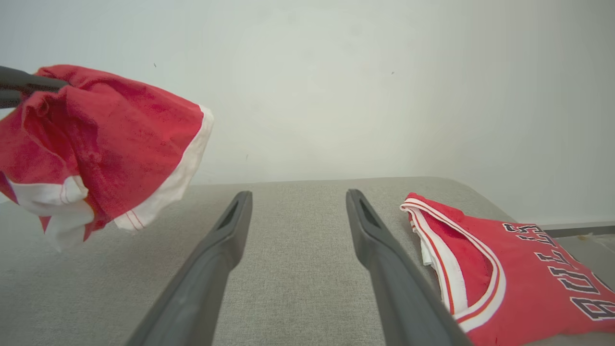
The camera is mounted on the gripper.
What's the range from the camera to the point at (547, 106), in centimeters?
Approximately 60.0 cm.
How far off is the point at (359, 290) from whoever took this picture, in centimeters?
Approximately 25.0 cm.
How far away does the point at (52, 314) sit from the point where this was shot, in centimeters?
Approximately 23.0 cm.
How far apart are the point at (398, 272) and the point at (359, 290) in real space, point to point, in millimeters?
Approximately 201 mm.
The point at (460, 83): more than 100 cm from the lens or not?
No.
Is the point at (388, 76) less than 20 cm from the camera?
No.
